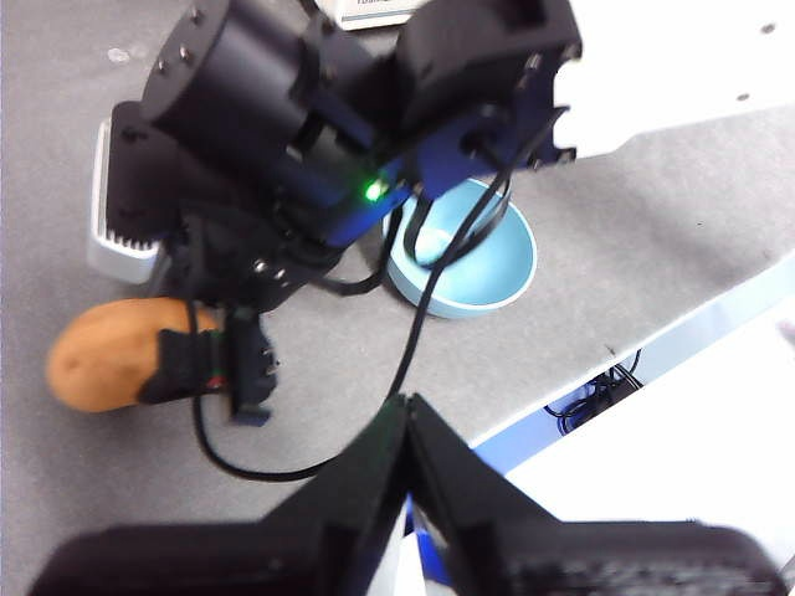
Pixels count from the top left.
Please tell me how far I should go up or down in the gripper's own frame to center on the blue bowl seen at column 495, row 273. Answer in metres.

0.067 meters down

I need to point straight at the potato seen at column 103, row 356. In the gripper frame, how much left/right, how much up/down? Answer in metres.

0.165 meters left, 0.066 meters down

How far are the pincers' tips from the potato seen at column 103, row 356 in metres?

approx. 0.248 meters

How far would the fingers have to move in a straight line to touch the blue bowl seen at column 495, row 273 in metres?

approx. 0.335 meters

